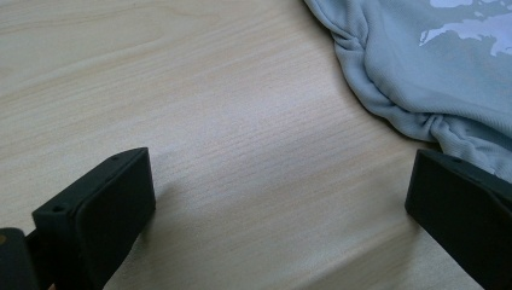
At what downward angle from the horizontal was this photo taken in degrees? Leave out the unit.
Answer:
64
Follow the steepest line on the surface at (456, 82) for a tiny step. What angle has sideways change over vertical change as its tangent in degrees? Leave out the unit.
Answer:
88
